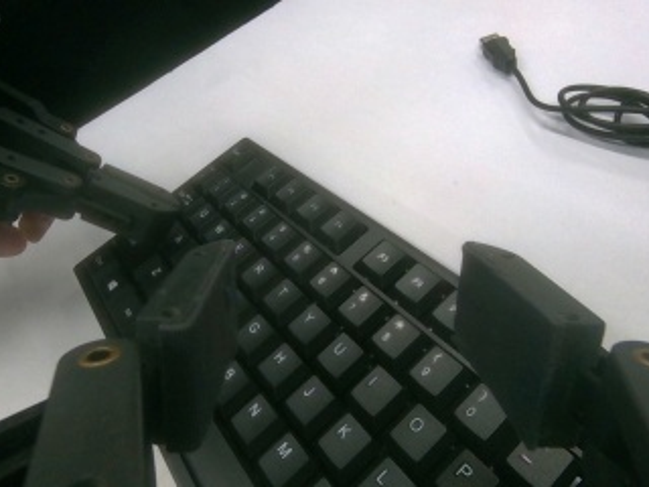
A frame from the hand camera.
> I want to know how far the keyboard at (305, 335) is from the camera.
approximately 17.1 centimeters
> Which is the far one, point (364, 287) or point (437, 175)?
point (437, 175)
> Looking at this photo, is point (191, 297) or point (311, 78) farther from where the picture was taken?
point (311, 78)
> How far from the keyboard at (305, 335) is point (311, 78)?
approximately 23.1 centimeters
> closest to cam between point (451, 27) and point (218, 183)?
point (218, 183)
> Estimate, in the real 3D scene, the distance from point (191, 297) to point (451, 27).
approximately 33.1 centimeters
> In this picture, how far from the camera is point (297, 218)?
approximately 21.4 centimeters
> Point (437, 175) from point (364, 287), distance?
approximately 9.4 centimeters
